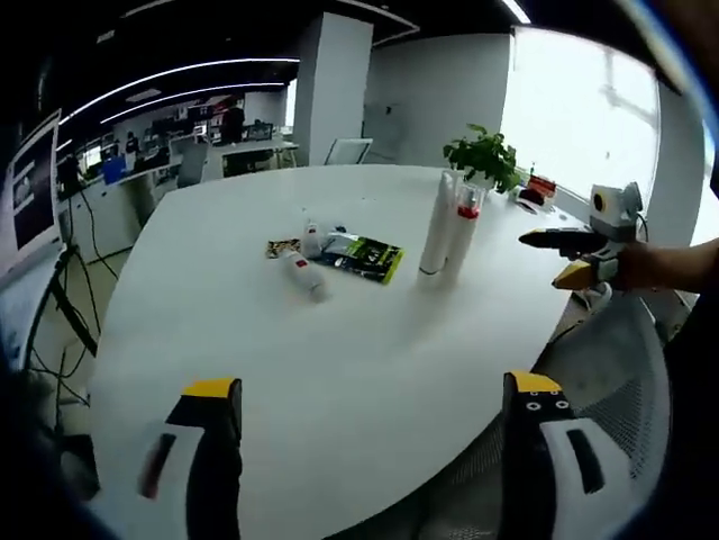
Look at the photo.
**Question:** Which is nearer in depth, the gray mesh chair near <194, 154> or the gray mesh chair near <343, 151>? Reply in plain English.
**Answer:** Should be the gray mesh chair near <343, 151>.

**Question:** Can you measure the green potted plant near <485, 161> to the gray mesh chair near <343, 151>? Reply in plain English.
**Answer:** approx 805 mm

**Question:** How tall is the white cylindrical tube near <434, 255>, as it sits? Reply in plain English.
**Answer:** I'd say 176 mm.

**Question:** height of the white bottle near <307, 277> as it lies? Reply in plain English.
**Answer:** I'd say 29 mm.

